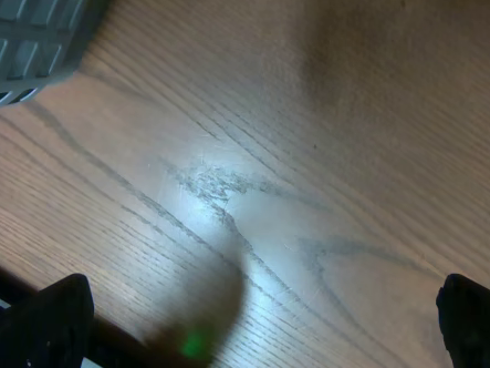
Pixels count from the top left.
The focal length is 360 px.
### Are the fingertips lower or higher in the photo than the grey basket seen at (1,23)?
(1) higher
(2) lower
(2) lower

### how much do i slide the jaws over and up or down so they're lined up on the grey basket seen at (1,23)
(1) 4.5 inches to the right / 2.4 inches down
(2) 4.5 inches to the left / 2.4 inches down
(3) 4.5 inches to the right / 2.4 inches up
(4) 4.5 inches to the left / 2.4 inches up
(4) 4.5 inches to the left / 2.4 inches up

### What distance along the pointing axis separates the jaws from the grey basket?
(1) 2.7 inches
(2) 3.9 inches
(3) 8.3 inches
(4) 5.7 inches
(2) 3.9 inches

